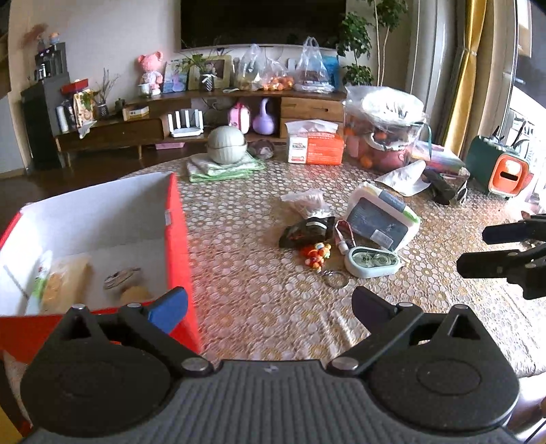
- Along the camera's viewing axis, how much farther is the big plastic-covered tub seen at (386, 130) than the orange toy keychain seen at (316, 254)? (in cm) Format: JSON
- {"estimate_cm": 19.0}
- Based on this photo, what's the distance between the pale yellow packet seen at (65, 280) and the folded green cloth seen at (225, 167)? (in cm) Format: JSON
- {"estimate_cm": 38.6}
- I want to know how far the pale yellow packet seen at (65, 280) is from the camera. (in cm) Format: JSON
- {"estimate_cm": 25.3}
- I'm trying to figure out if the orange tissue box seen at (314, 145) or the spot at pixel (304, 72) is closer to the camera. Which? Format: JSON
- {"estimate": "orange tissue box seen at (314, 145)"}
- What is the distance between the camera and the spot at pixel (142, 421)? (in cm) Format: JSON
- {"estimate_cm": 3.7}
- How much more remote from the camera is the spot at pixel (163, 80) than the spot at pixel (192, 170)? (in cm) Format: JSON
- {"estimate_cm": 109.0}
